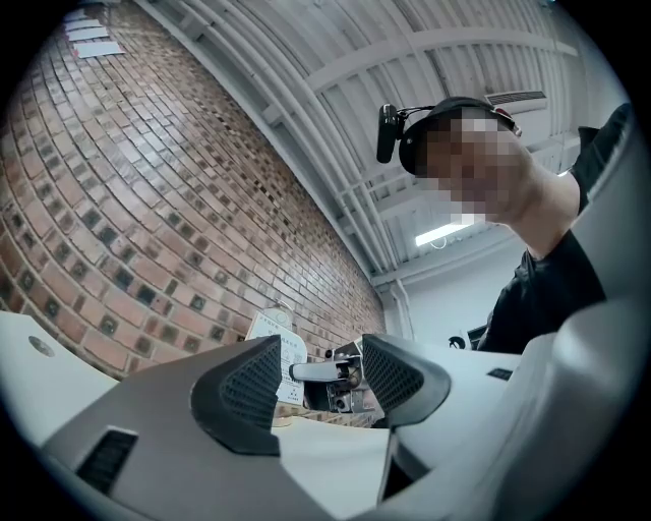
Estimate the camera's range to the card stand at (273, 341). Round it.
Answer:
9 cm
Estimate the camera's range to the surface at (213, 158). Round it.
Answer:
57 cm
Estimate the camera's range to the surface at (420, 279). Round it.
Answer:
261 cm
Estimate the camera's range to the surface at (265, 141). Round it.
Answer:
106 cm
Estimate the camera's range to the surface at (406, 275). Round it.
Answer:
258 cm
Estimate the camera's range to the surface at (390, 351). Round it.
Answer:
7 cm
